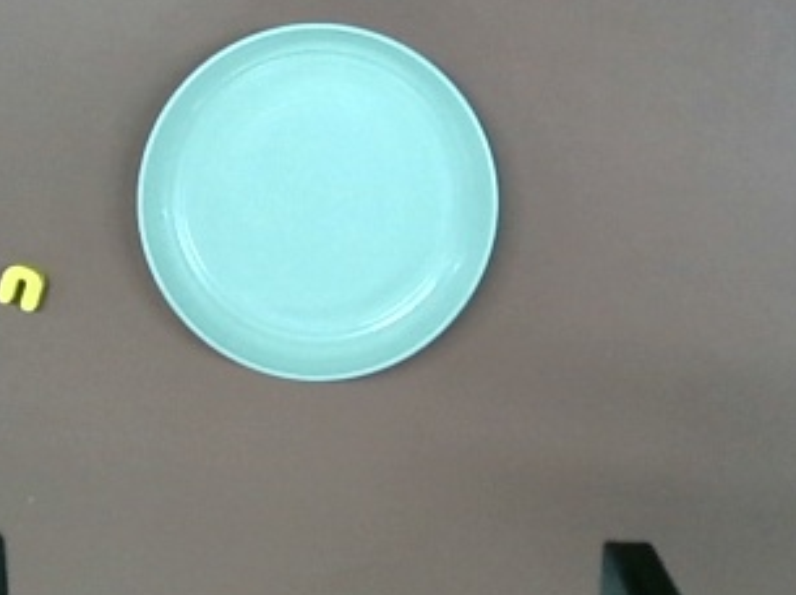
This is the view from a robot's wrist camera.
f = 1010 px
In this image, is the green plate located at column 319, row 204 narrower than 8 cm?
no
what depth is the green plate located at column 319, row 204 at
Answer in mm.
roughly 578 mm
